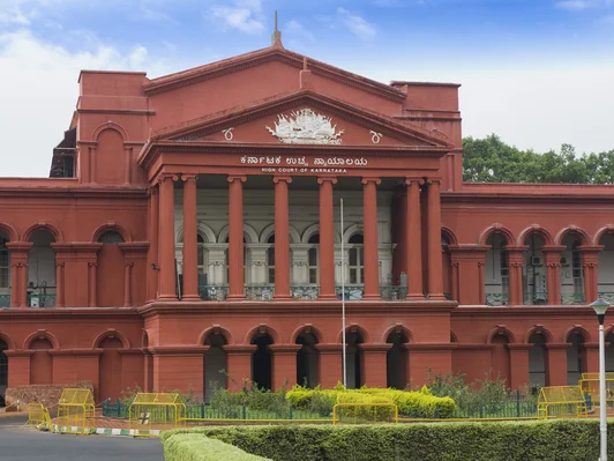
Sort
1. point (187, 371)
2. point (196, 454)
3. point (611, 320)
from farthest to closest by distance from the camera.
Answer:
1. point (611, 320)
2. point (187, 371)
3. point (196, 454)

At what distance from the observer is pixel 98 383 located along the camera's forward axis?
47.1m

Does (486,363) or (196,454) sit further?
(486,363)

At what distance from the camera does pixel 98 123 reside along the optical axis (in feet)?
159

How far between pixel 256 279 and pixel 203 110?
7.72m

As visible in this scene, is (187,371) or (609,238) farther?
(609,238)

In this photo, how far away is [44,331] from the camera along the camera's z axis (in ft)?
153

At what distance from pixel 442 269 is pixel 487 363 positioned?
4.63m

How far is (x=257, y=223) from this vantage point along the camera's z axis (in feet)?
160

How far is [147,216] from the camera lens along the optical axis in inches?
1893

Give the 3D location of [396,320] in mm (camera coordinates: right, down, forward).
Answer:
(3544, 3567, 44493)

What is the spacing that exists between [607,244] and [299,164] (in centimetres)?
1754

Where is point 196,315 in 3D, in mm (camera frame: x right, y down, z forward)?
(-4219, 3270, 43009)

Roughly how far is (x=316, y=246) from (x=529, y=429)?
2304cm

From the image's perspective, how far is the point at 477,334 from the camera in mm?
49891

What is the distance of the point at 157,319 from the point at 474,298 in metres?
15.3

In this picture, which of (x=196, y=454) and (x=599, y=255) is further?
(x=599, y=255)

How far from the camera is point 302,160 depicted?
4459cm

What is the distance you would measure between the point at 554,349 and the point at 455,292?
16.8 ft

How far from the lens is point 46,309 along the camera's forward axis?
153 ft

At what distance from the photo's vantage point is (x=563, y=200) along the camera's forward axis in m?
51.8

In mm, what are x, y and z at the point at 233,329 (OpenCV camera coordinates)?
(-2828, 3830, 43350)

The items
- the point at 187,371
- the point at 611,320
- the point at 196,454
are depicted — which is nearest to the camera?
the point at 196,454
